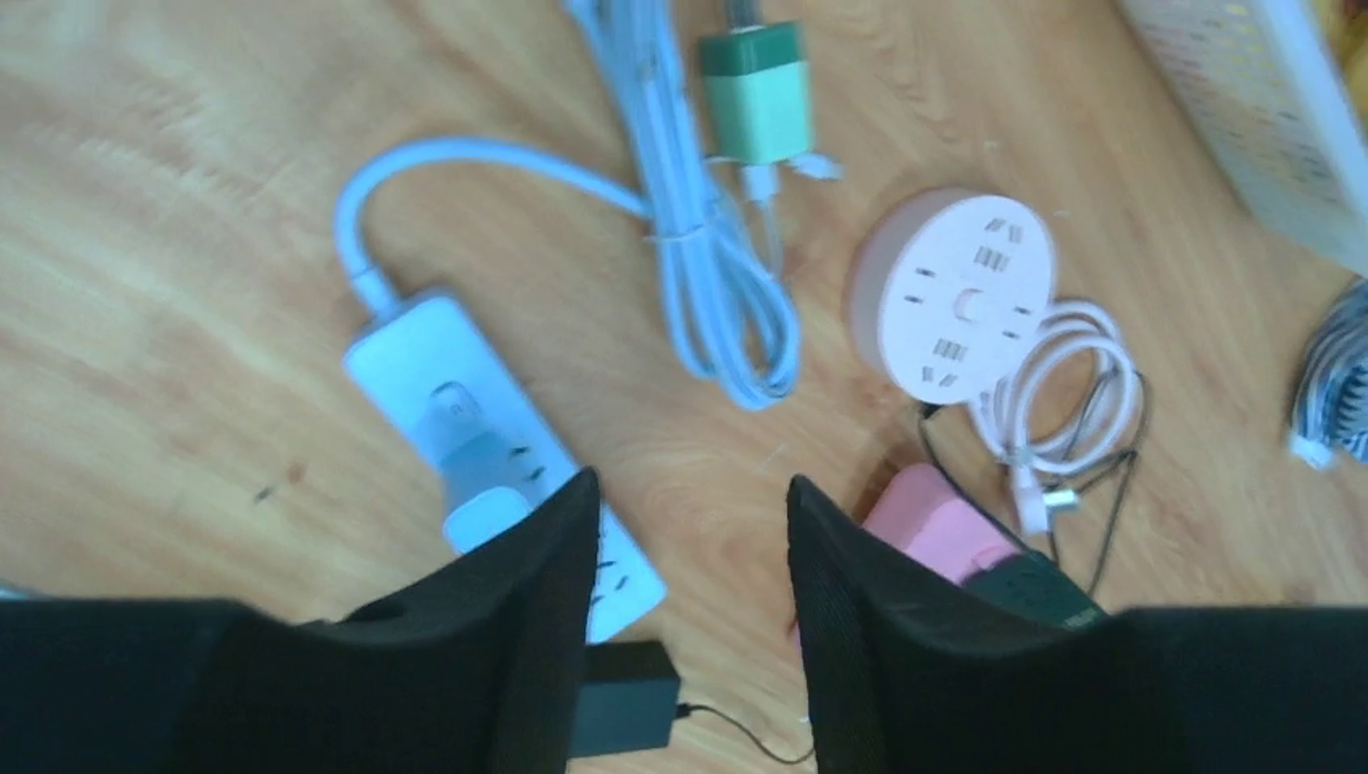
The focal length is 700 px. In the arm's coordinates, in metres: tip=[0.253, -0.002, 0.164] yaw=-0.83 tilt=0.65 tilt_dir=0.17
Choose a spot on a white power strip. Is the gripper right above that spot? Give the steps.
White power strip: pixel (425, 363)
Spot straight below the gripper: (554, 317)
Gap right in the image ~ -0.051 m
Gap up in the image ~ -0.007 m
Image right, in the arm's axes = (cos(yaw), sin(yaw)) = (cos(-0.83), sin(-0.83)) = (0.675, -0.738)
Image up, in the arm's axes = (-sin(yaw), cos(yaw)) = (0.738, 0.675)
Move = gap right * image right + gap up * image up = -0.051 * (0.675, -0.738) + (-0.007) * (0.738, 0.675) = (-0.040, 0.033) m
Target = tip + move = (0.253, -0.002) + (-0.040, 0.033) = (0.213, 0.031) m
Length of the move = sqrt((-0.040)**2 + 0.033**2) = 0.052 m
Lined up (within 0.02 m)? 0.052 >= 0.02, so no
